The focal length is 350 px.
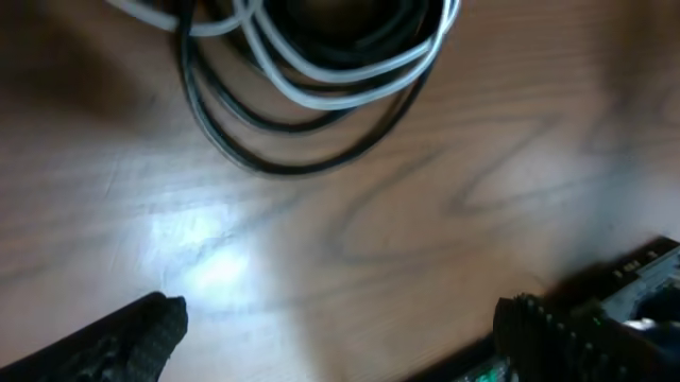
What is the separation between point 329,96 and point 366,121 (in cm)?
2.7

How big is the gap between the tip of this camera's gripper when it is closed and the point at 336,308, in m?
0.14

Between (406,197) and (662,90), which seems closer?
(406,197)

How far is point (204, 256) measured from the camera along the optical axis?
0.17 m

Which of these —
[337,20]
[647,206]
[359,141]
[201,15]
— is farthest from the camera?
[647,206]

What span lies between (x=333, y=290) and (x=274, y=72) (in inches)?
5.45

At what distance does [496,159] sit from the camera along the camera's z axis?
0.786ft

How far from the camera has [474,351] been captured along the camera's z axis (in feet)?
1.05

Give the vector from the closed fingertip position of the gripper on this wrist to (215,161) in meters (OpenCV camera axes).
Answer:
(-0.056, -0.047, 0.060)

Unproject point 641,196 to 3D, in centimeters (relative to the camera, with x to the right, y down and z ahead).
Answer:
(32.1, 0.6, 36.7)

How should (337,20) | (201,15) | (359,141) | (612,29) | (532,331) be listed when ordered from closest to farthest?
(532,331) < (201,15) < (337,20) < (359,141) < (612,29)

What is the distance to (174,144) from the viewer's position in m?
0.14

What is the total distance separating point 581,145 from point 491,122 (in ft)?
0.38

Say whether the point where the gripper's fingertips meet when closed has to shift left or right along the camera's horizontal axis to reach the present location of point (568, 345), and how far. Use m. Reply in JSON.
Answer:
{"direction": "right", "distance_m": 0.049}

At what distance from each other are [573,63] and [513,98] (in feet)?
0.19

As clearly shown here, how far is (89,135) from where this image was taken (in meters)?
0.13

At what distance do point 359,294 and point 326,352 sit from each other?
0.05 m

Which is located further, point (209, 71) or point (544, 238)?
point (544, 238)

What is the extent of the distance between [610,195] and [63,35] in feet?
1.39

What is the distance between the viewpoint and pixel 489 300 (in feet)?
1.00

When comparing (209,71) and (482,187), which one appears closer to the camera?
(209,71)

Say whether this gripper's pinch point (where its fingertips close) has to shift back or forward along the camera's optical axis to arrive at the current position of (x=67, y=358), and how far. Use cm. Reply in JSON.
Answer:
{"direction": "back", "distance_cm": 3.5}

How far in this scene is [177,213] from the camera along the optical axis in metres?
0.16

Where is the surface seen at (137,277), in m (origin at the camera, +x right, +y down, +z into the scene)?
(-0.095, 0.040, 0.159)

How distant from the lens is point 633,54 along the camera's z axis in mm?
266

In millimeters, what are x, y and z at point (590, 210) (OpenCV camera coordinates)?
(237, 18, 328)

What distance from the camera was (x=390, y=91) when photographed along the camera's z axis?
0.15m
